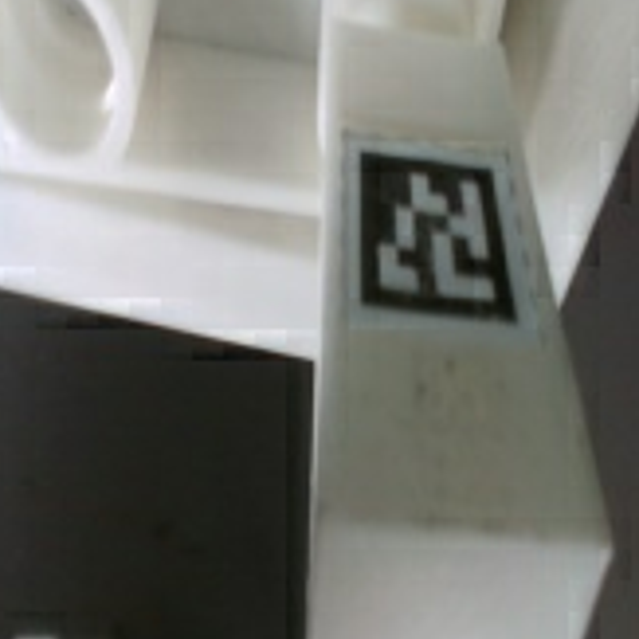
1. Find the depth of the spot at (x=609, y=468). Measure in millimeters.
The depth is 225 millimeters.
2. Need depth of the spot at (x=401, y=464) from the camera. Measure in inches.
2.6 inches from the camera.
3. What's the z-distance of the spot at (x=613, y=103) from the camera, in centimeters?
Estimated at 11.8 centimeters.
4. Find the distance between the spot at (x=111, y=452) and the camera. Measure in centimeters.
The spot at (x=111, y=452) sits about 23.4 centimeters away.
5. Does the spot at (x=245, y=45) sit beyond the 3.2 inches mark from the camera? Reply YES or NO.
YES
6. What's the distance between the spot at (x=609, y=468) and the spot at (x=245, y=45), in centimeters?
About 16.2 centimeters.
